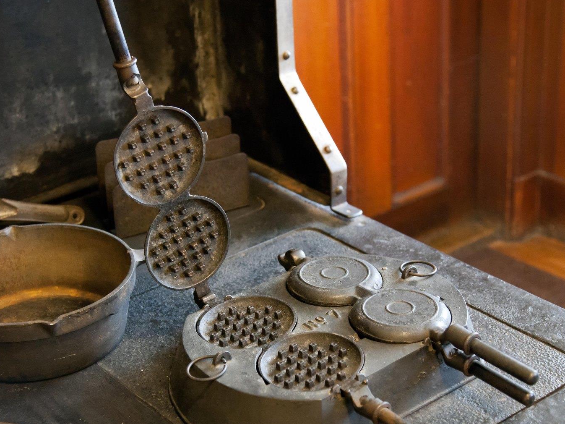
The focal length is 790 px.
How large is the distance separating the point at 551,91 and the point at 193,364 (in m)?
1.79

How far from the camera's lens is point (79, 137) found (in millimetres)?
1757

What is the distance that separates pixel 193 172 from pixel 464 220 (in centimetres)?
171

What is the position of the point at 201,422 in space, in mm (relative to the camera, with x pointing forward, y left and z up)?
(1051, 109, -282)

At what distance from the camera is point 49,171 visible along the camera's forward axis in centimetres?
173

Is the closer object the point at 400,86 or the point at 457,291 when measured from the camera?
the point at 457,291

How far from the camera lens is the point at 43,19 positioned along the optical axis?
163cm

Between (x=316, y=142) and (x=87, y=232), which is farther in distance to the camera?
(x=316, y=142)

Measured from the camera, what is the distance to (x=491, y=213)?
268 cm

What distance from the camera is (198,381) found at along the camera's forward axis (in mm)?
1042

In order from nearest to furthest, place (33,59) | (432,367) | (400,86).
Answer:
(432,367) < (33,59) < (400,86)

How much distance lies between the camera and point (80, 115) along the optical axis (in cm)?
174

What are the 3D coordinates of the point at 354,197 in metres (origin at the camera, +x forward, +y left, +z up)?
(2.34, -0.21, 0.04)

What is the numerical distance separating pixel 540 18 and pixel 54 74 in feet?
4.82

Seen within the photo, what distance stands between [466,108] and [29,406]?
70.9 inches

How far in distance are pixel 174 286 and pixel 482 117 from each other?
5.34 feet

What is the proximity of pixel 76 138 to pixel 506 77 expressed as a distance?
4.45 feet

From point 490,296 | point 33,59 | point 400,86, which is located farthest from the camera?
point 400,86

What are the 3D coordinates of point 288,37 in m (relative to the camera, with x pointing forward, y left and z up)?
(1.67, -0.01, 0.37)

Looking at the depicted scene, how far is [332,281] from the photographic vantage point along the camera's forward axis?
1.22 m

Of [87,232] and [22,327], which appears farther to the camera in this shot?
[87,232]

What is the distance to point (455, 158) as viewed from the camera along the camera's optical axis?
2.58 metres

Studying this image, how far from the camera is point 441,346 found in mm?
1063
